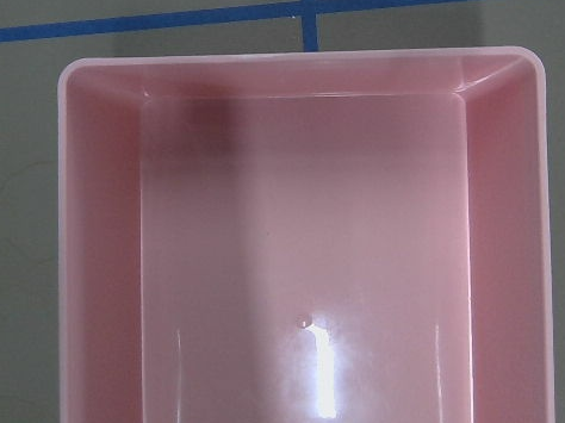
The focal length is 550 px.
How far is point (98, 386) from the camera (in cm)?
31.7
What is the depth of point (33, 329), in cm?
39.1
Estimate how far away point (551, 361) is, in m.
0.266
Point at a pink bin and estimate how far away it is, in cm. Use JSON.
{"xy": [304, 237], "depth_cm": 37.5}
